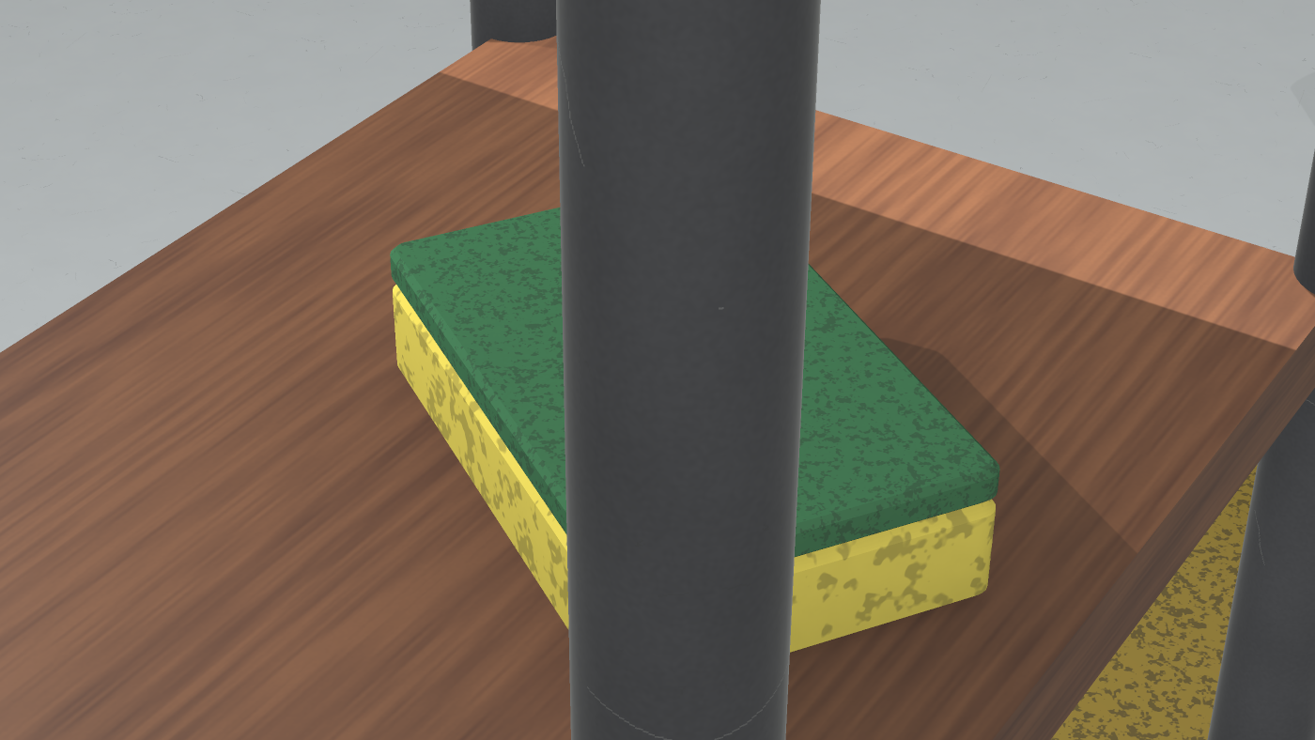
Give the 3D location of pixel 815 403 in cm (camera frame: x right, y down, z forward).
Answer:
(2.3, 0.5, 36.0)

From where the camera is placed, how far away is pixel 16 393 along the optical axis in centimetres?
40.4

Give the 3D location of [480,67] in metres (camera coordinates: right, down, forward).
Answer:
(-0.036, -0.062, 0.500)

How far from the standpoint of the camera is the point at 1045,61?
2.79 meters

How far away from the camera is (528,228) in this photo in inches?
15.76

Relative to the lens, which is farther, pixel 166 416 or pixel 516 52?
pixel 516 52

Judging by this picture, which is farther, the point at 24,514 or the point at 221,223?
the point at 221,223

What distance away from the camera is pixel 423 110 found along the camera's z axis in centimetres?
48.5

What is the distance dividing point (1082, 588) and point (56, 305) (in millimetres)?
2094

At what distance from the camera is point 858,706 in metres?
0.34

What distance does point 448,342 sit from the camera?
0.38 metres

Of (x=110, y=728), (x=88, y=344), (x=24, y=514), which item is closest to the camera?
(x=110, y=728)

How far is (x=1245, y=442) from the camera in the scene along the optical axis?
0.41m

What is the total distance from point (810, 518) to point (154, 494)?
0.11 meters

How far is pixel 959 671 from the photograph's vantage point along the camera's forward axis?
0.35 metres

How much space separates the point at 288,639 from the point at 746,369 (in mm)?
164

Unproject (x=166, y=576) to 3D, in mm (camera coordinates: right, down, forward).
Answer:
(-74, 31, 365)

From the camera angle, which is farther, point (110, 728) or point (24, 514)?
point (24, 514)

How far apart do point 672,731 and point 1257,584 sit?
0.27 meters

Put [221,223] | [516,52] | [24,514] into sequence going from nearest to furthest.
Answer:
[24,514] < [221,223] < [516,52]

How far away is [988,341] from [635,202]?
0.752 ft

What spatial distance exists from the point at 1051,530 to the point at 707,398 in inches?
7.05

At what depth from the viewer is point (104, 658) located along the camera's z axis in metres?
0.35
